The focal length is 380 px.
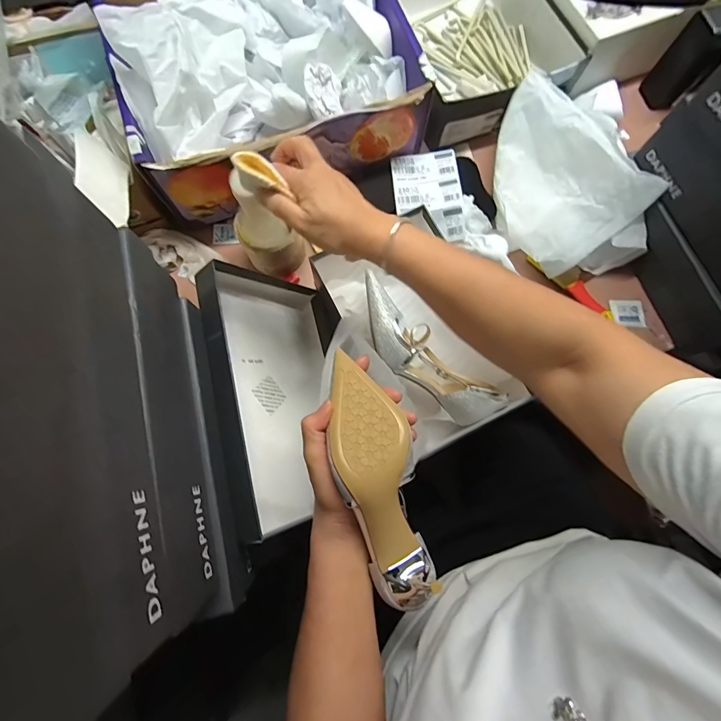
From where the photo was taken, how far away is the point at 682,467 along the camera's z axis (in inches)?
8.53

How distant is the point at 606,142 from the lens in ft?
1.71

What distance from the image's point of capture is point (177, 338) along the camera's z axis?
14.22 inches

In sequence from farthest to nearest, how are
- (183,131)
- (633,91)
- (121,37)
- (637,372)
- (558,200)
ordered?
1. (633,91)
2. (558,200)
3. (183,131)
4. (121,37)
5. (637,372)

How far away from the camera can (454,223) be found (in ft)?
1.91

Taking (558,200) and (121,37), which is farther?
(558,200)

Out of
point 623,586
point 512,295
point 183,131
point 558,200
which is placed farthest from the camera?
point 558,200

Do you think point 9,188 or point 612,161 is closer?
point 9,188

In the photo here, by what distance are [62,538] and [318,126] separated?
513 millimetres

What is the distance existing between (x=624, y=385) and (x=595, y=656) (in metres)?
0.17

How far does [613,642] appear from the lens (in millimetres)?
208

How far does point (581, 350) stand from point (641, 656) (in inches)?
7.39

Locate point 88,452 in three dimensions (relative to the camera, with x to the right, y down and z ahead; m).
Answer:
(-0.137, 0.046, 0.192)

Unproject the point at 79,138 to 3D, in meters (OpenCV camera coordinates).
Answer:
(-0.366, -0.289, 0.498)

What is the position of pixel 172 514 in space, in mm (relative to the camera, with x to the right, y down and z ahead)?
(-136, 111, 276)

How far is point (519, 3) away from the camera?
25.91 inches

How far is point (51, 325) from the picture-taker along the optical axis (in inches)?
7.31

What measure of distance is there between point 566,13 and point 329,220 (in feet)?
1.94

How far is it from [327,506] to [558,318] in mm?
247

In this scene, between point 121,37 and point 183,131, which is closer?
point 121,37

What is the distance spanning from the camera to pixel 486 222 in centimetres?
58.6

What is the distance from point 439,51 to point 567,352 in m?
0.67

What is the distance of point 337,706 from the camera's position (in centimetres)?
30.6
